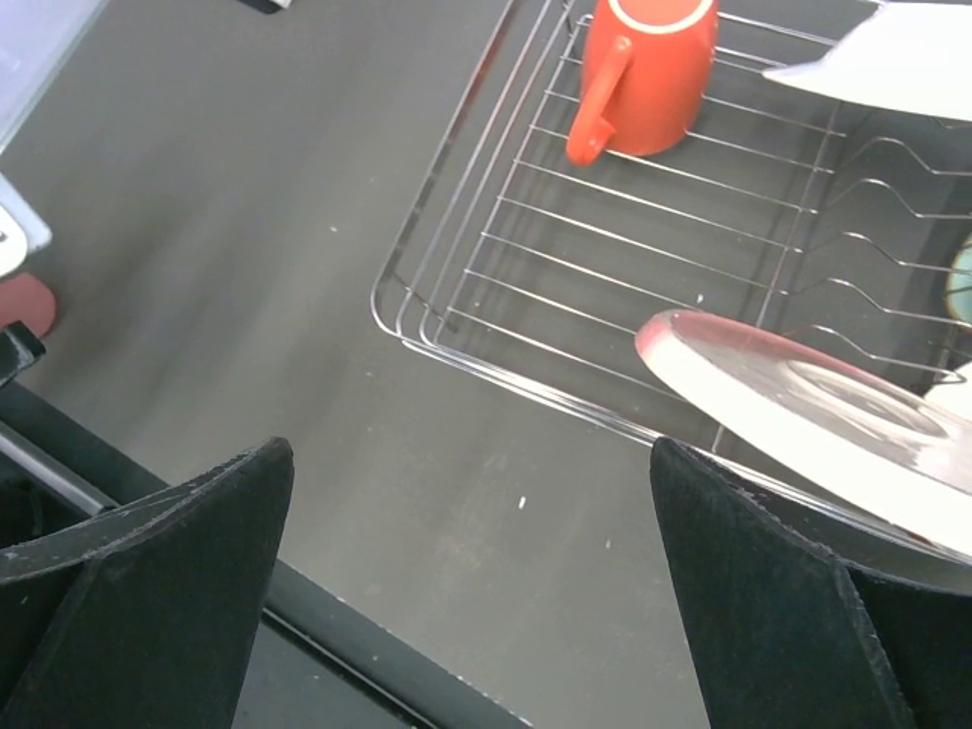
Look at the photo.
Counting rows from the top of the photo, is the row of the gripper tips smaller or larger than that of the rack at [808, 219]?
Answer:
larger
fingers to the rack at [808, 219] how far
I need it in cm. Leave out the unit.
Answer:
37.2
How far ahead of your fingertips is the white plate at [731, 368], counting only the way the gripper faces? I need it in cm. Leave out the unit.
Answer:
7.2
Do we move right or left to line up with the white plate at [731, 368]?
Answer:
right
